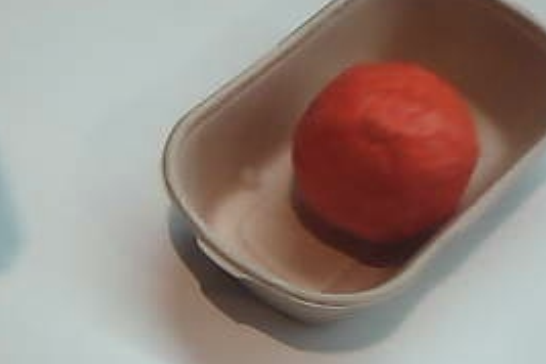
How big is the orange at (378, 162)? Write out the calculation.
Physical span ≈ 7.1 cm
Opposite edges: (344, 232), (425, 70)
Span in the image = sqrt((425 - 344)^2 + (232 - 70)^2) = 181 px
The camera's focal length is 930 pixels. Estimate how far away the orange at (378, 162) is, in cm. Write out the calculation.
Distance = focal length * physical span / span in the image = 930 * 7.1 / 181 = 36.5 cm
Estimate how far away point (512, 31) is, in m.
0.419
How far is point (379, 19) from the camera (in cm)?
43.6
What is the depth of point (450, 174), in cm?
35.2
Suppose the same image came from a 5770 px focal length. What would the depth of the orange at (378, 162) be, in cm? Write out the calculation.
Distance = focal length * physical span / span in the image = 5770 * 7.1 / 181 = 226.3 cm
